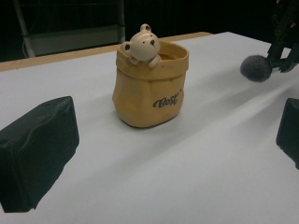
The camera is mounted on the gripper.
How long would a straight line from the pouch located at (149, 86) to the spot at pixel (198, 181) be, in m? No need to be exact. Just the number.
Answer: 0.10
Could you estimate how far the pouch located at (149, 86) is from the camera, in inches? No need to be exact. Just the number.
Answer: 8
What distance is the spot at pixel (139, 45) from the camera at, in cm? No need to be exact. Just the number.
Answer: 17
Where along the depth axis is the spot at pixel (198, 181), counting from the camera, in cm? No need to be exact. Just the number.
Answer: 17
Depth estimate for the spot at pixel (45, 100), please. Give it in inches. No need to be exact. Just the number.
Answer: 11
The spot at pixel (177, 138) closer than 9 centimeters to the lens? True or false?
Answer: False.
